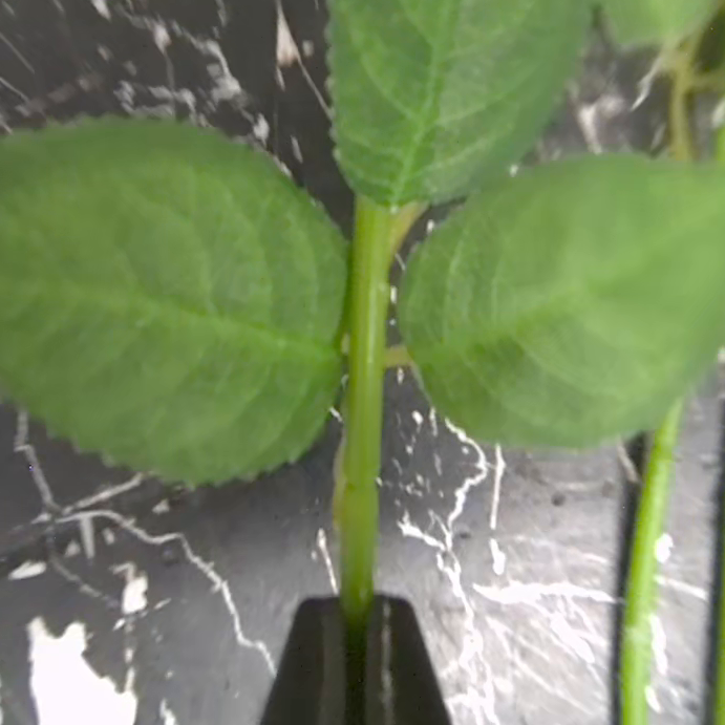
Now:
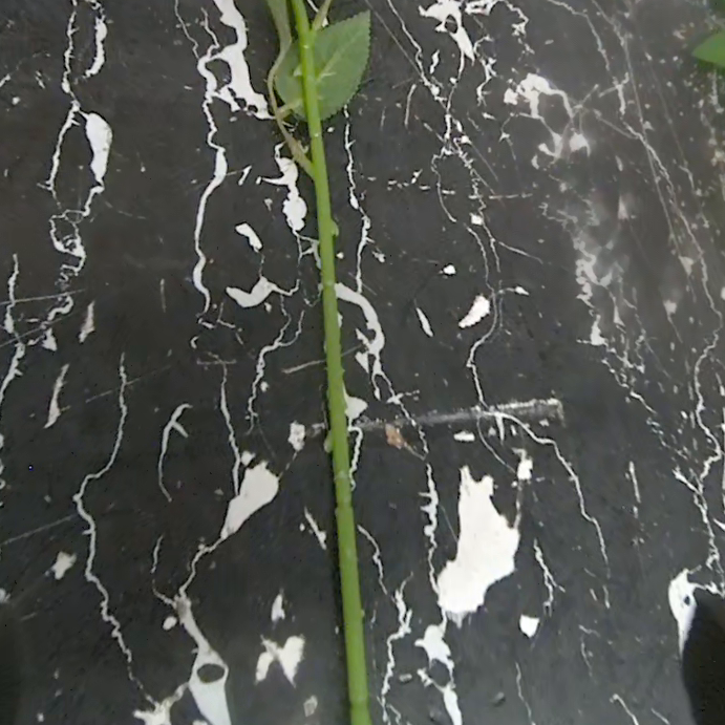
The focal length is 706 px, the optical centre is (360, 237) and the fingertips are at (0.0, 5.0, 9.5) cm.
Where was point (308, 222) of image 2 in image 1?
out of view
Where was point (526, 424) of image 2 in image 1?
[130, 519]
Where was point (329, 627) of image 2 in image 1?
out of view
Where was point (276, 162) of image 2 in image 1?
out of view
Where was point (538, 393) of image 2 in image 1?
[150, 460]
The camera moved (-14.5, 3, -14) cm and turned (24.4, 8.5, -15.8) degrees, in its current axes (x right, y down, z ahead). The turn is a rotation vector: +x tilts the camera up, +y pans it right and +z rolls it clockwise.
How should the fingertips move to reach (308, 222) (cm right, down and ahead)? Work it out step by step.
Match in image 1: out of view, so can't triangulate
Estimated depth ≈ 26.0 cm
Right of the camera = (x − centre x) × depth / focal length = (308 − 360) × 26.0 / 706 = -1.9 cm
Down from the camera = (y − centre y) × depth / focal length = (222 − 237) × 26.0 / 706 = -0.6 cm
From the fingertips = (right, down, depth) − fingertips = (-1.9, -0.6, 26.0) − (0.0, 5.0, 9.5) = (-1.9, -5.6, 16.5) cm
Would closing now pinch that exact spot? no
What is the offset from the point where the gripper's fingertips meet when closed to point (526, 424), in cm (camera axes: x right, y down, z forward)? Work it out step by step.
Match in image 1: (130, 519)
Lens distortion: small
Without the rotation = (130, 519) rotated by (-24.4, -8.5, 15.8) degrees = (-244, 880)
Parallax in x = -244 − 526 = -770 px
Pixels from centre = -244 − 360 = -604 px
Depth = (focal length × move right − pixels from centre × move ahead) / parallax = (706 × (-14.5) − (-604) × (-14)) / (-770) = (-10237 − 8456) / (-770) = -18693 / (-770) = 24.3 cm
Right of the camera ≈ 5.7 cm
Down from the camera ≈ 6.0 cm
From the fingertips = (right, down, depth) − fingertips = (5.7, 6.0, 24.3) − (0.0, 5.0, 9.5) = (5.7, 1.0, 14.8) cm
Would closing now pinch that exact spot? no
